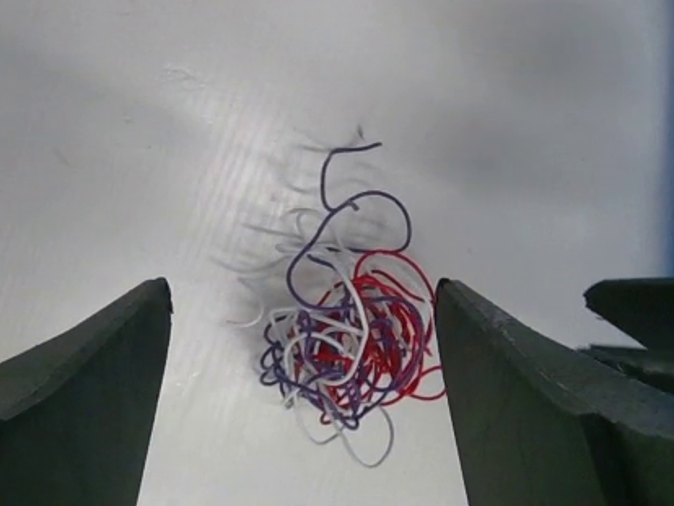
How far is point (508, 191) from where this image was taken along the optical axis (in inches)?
13.17

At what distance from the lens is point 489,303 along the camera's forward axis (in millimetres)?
125

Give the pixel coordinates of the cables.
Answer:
(345, 332)

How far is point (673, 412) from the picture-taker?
7.7cm

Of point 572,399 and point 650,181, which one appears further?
point 650,181

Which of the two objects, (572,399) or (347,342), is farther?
(347,342)

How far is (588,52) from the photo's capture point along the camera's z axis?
0.331 metres

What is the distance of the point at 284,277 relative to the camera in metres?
0.298

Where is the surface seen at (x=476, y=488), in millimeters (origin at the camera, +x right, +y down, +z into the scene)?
(25, 42, 118)

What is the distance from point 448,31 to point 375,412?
0.194m

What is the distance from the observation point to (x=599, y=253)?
0.371 metres

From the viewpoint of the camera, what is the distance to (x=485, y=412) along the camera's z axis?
0.111 metres

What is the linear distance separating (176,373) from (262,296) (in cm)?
5.2

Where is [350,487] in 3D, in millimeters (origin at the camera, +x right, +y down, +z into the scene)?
(7, 124, 345)

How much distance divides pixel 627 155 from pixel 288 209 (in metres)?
0.200

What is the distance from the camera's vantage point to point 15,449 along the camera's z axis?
2.81 inches

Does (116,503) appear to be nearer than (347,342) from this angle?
Yes

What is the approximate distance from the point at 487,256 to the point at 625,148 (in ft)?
0.336
